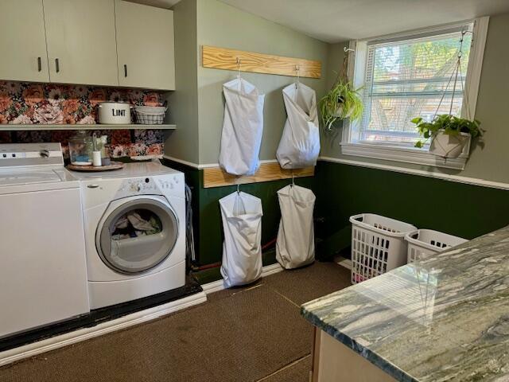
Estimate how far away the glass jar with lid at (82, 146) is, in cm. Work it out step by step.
Edges: (80, 130), (80, 165)
True size ≈ 25.9 cm
Size in pixels = 165 − 130 = 35 px
Focal length ≈ 350 px
Distance from the camera = focal length × true size / size in pixels = 350 × 25.9 / 35 = 259.0 cm
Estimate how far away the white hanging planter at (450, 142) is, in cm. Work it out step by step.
Edges: (430, 143), (469, 142)
True size ≈ 25.7 cm
Size in pixels = √((469 − 430)² + (143 − 142)²) = 39 px
Distance from the camera = focal length × true size / size in pixels = 350 × 25.7 / 39 = 230.6 cm
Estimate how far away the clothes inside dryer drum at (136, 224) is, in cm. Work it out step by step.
Edges: (111, 233), (162, 224)
True size ≈ 37.4 cm
Size in pixels = √((162 − 111)² + (233 − 224)²) = 52 px
Distance from the camera = focal length × true size / size in pixels = 350 × 37.4 / 52 = 251.7 cm
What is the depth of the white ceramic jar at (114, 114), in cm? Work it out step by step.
Edges: (97, 112), (131, 112)
True size ≈ 26.0 cm
Size in pixels = 131 − 97 = 34 px
Distance from the camera = focal length × true size / size in pixels = 350 × 26.0 / 34 = 267.6 cm
